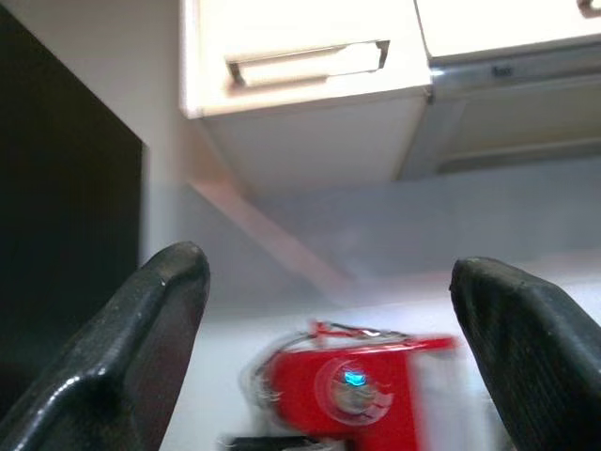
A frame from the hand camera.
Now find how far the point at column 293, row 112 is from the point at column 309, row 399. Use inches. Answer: 14in
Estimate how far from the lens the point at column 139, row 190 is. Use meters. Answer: 0.80m
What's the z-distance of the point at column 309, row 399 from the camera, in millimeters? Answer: 465mm
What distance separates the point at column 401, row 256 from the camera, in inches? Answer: 32in
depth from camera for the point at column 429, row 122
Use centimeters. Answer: 58cm
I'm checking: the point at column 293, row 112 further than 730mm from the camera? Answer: No
